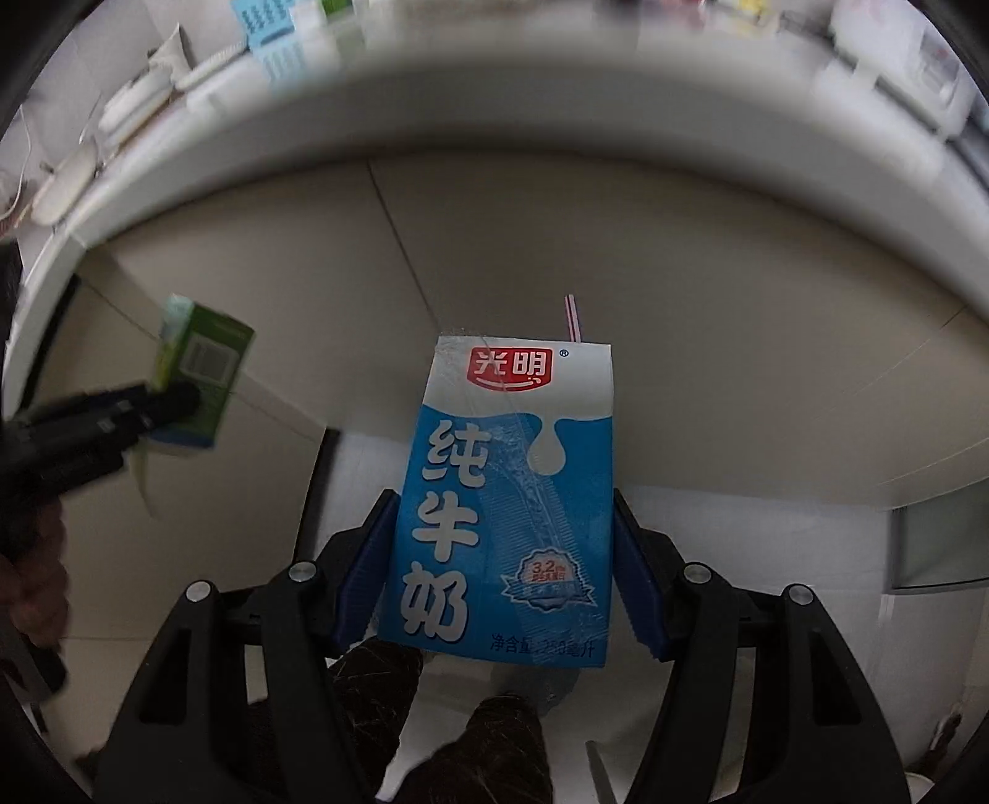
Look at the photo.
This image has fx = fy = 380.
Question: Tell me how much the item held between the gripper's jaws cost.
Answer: The photo doesn't show a price, so I can't tell what it cost.

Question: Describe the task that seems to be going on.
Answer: A gripper is holding a milk carton, apparently to pick it up or move it, while a second gripper holds a green carton.

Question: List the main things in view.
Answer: Blue-and-white milk carton, striped straw, green carton, two grippers, a hand, white countertop, cabinets, floor, a person's legs

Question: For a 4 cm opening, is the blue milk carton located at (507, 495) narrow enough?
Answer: no

